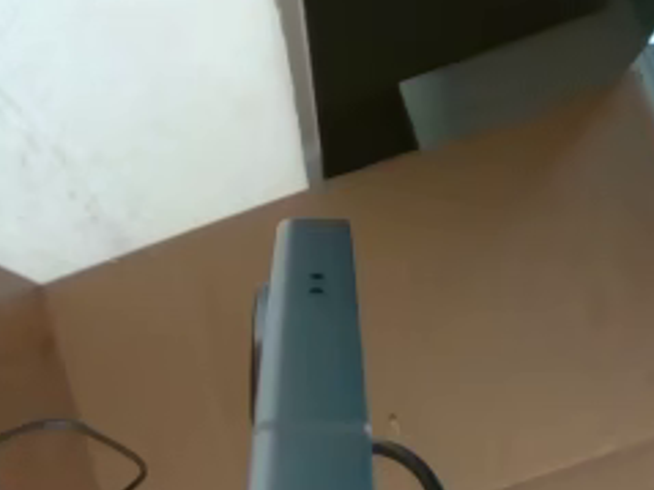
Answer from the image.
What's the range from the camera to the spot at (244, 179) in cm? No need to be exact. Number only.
99
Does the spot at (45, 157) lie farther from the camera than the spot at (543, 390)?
No.
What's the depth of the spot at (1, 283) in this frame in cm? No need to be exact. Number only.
97
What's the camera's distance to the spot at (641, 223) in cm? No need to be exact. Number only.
105
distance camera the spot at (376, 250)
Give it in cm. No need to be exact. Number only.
108
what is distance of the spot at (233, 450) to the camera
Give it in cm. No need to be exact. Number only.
105
